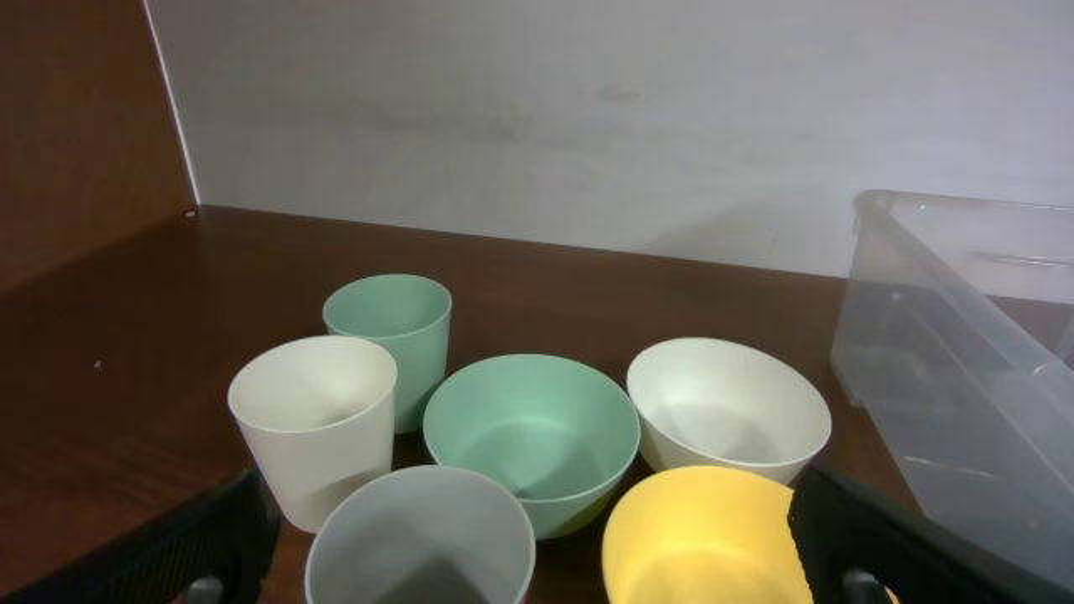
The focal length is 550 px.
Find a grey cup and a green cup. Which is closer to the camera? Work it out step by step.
Grey cup: at (423, 539), depth ≈ 22.7 cm
Green cup: at (531, 418), depth ≈ 36.6 cm
Comparison: 22.7 < 36.6
Answer: grey cup
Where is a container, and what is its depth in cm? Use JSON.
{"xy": [952, 349], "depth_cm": 28.4}
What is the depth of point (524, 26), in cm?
53.9
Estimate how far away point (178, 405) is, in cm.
37.2
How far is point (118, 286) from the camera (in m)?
0.515
